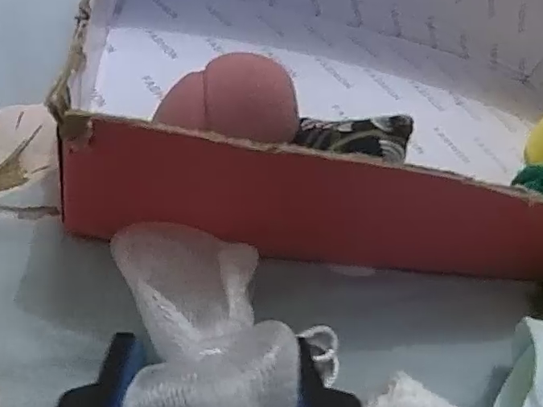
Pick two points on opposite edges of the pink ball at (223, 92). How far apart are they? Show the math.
Physical span ≈ 3.7 cm
Endpoints: (173, 85), (297, 104)
Span in pixels = √((297 − 173)² + (104 − 85)²) = 125 px
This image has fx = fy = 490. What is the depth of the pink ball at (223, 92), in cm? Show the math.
Depth = focal length × physical span / span in pixels = 490 × 3.7 / 125 = 14.5 cm
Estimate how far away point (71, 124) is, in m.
0.107
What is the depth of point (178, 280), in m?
0.123
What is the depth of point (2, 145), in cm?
15.1
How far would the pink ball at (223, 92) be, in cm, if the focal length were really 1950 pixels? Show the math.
Depth = focal length × physical span / span in pixels = 1950 × 3.7 / 125 = 57.7 cm
